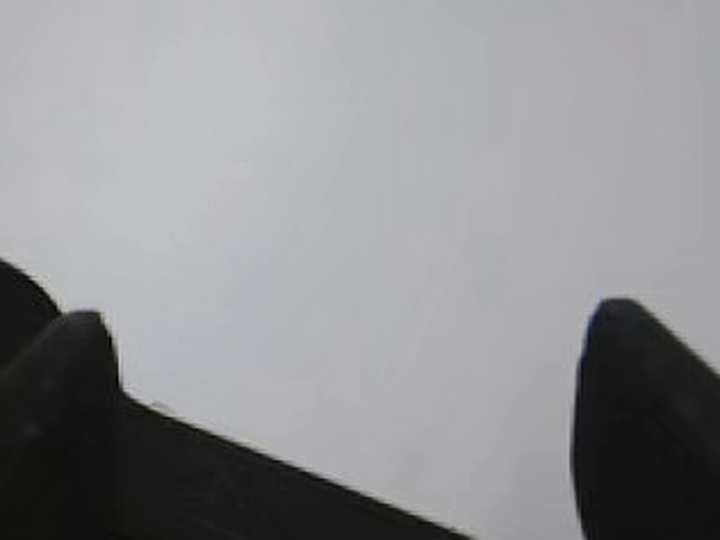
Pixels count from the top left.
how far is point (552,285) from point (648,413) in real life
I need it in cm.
Approx. 23.6 centimeters

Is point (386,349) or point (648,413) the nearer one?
Point (648,413)

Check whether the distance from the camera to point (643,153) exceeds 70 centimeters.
No

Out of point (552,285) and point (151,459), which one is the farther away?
Point (151,459)

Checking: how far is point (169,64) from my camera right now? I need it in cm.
Approx. 35.0 centimeters

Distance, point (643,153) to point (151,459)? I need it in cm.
Approx. 73.5 centimeters

